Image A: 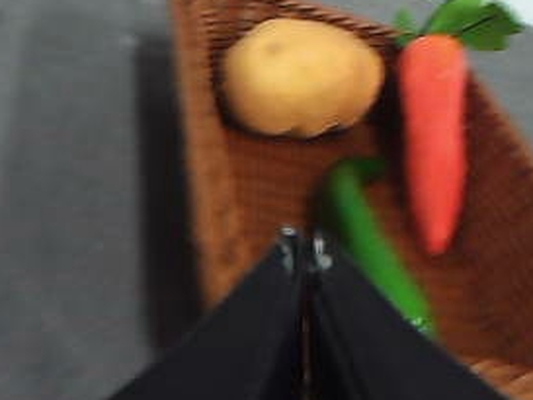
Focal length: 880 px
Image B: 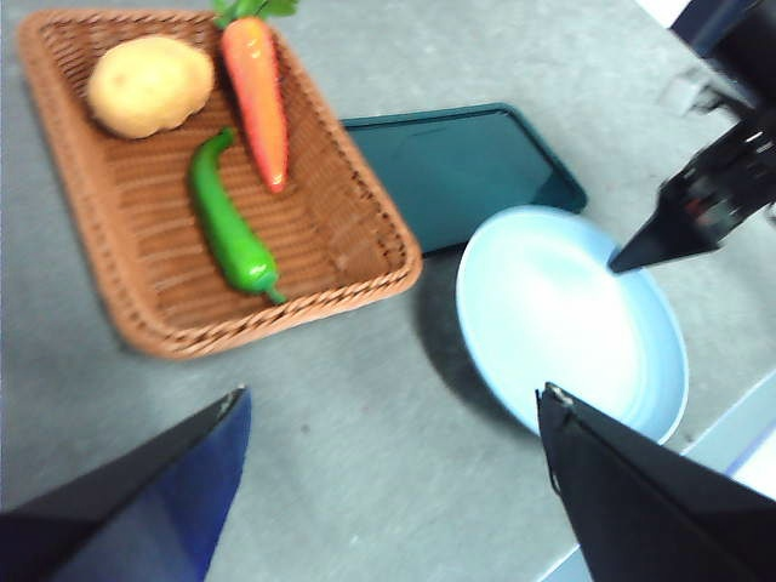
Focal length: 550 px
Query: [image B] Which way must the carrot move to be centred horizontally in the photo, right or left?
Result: right
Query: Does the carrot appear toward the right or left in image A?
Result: right
